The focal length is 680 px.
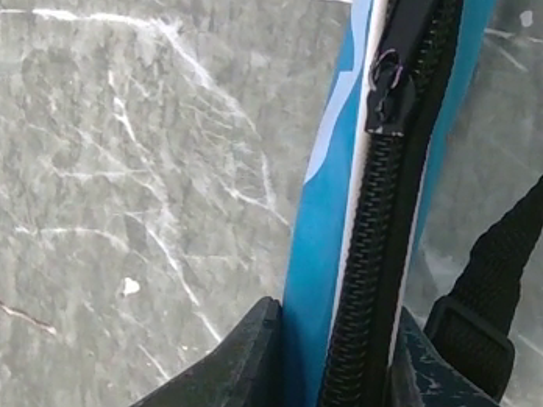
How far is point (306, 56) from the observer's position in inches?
13.55

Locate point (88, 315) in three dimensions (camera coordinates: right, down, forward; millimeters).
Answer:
(-108, 68, 419)

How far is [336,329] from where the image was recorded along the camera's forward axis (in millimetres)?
106

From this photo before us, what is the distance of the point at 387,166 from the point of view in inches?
4.15

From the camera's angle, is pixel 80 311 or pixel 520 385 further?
pixel 80 311

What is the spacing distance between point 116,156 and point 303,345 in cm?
30.3

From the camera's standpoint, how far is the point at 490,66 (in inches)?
11.91

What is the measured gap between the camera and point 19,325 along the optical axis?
44.5 centimetres

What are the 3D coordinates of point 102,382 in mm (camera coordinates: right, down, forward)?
(-100, 108, 417)

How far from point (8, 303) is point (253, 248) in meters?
0.18

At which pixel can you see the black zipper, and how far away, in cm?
(393, 106), 10.5 cm

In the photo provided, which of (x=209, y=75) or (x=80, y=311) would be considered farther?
(x=80, y=311)

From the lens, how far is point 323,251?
0.12m

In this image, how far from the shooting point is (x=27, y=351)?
1.455 feet

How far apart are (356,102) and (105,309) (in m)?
0.33

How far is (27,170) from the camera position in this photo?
434 millimetres

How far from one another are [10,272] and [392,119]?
39.0cm

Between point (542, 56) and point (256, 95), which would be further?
point (256, 95)
